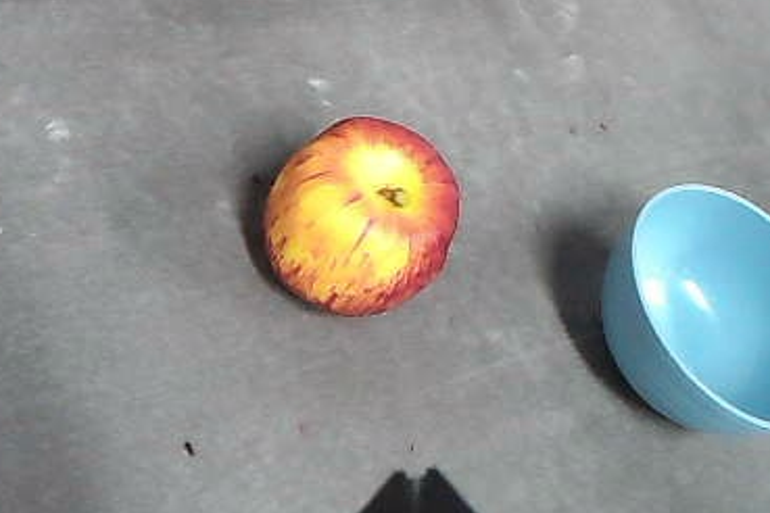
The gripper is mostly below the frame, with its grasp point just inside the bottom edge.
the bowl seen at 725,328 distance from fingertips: 15.4in
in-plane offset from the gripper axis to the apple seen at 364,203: 0.8in left, 1.1in down
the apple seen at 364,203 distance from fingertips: 9.1in
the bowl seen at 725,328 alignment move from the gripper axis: 6.1in right, 5.0in down
